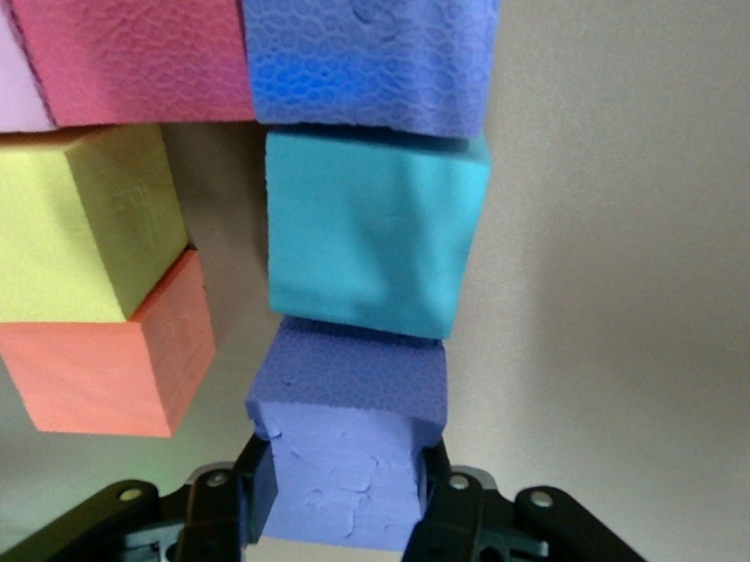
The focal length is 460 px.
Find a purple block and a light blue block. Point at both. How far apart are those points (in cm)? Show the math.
Purple block: at (347, 401), depth ≈ 13.3 cm
Light blue block: at (376, 207), depth ≈ 12.8 cm
Difference in the image plane ≈ 5.6 cm
Depth difference = 13.3 - 12.8 = 0.5 cm
Distance = √(difference in the image plane² + depth difference²) = √(5.6² + 0.5²) = 5.6 cm
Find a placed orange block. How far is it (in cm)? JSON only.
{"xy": [123, 377], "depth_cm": 17.7}
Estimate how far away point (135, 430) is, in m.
0.19
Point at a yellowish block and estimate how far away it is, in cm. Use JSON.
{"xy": [91, 227], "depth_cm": 14.0}
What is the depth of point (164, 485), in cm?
31.9
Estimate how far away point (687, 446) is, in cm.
23.6
